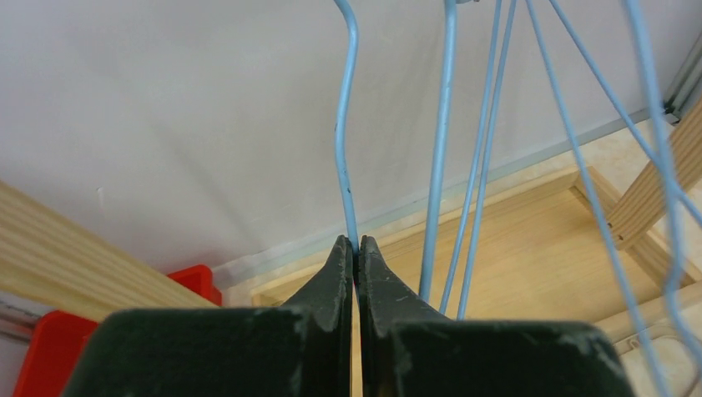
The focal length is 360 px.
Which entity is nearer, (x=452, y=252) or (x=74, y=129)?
(x=74, y=129)

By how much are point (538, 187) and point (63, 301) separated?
0.587 meters

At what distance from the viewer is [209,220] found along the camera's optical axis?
565mm

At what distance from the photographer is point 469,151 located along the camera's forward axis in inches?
24.56

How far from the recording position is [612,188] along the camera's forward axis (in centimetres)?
52.2

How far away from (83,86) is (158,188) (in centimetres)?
15.7

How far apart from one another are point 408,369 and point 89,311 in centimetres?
25.0

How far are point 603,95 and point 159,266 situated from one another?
0.822 meters

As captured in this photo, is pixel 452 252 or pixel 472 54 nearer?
pixel 472 54

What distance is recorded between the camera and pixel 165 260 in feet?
1.967

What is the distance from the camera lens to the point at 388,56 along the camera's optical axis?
0.452 m

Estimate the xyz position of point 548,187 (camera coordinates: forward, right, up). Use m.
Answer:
(0.569, 0.317, 0.018)

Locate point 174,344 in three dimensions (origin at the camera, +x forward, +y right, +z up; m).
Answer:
(0.032, -0.016, -0.013)

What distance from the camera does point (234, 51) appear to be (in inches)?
15.53

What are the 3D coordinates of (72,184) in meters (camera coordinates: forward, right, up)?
(0.448, -0.345, 0.017)

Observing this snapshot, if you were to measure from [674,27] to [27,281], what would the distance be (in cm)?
83.9

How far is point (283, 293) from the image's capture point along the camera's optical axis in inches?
23.02

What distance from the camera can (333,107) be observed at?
48.3 cm

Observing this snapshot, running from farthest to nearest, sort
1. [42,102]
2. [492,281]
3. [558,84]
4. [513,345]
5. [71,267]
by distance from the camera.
[558,84] > [492,281] > [42,102] > [71,267] > [513,345]

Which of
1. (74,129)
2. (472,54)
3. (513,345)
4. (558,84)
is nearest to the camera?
(513,345)

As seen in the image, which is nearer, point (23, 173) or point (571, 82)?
point (23, 173)

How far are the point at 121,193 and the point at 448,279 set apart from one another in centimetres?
47.0

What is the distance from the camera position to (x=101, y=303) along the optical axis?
21.7 centimetres
